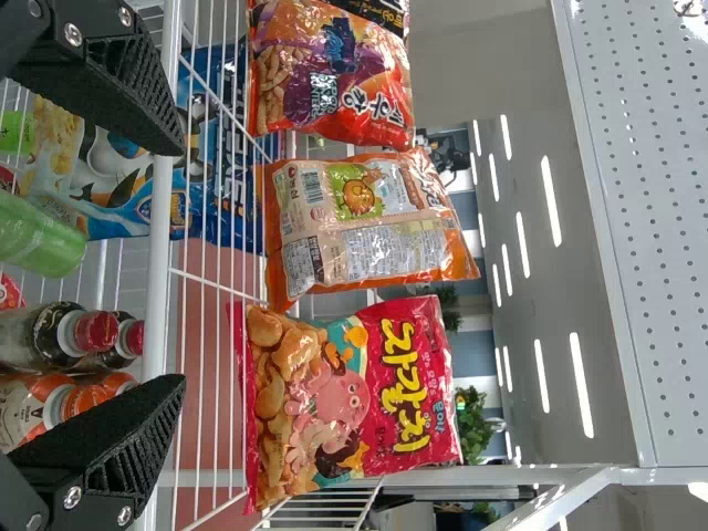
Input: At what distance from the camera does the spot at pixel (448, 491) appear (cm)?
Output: About 45.4 cm from the camera.
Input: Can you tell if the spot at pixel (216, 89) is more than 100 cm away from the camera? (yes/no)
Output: no
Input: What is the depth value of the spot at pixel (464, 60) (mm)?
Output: About 2105 mm from the camera.
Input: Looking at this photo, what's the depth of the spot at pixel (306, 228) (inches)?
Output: I'd estimate 16.9 in.
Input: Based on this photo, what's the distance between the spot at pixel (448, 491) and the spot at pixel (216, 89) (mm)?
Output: Roughly 528 mm.
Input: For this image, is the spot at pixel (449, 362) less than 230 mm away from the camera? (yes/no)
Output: no
